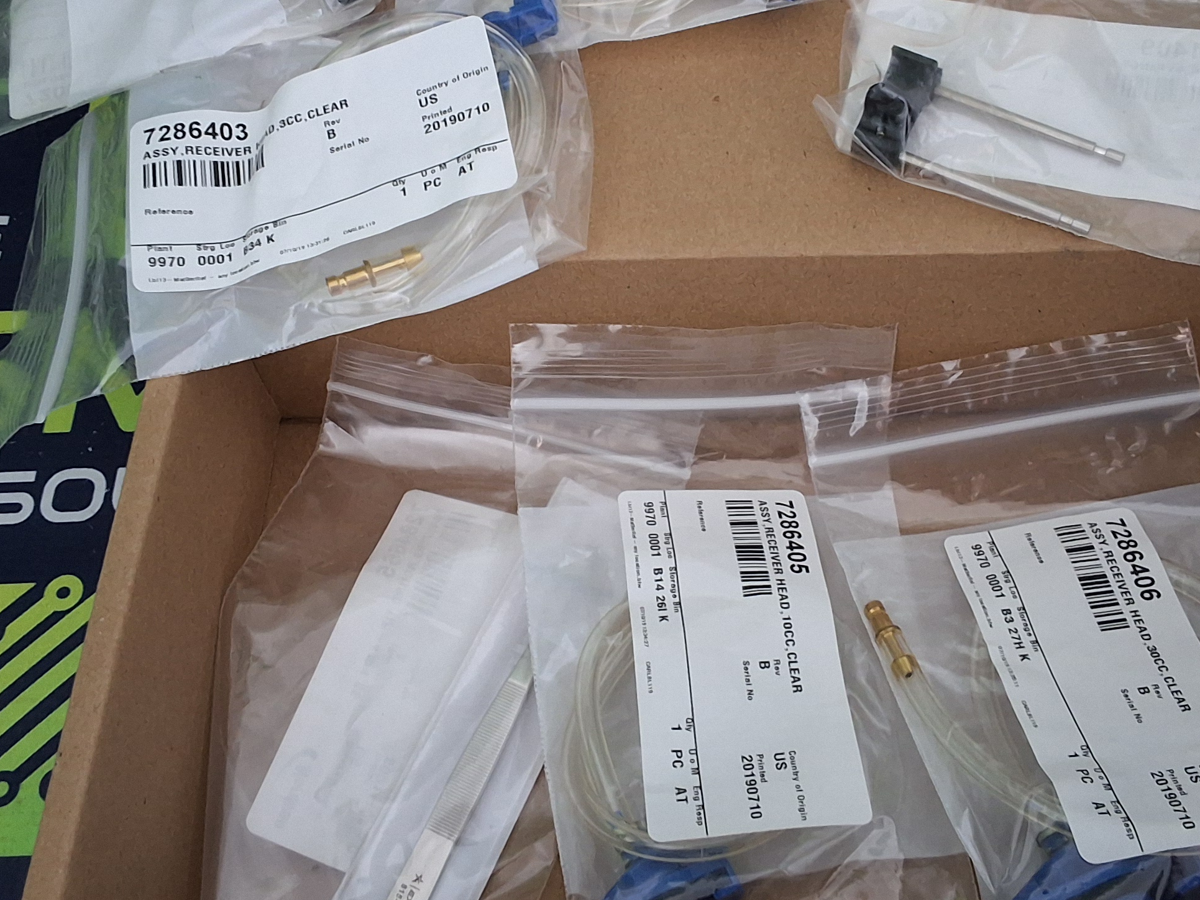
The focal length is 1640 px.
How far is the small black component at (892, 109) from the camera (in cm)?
39.1
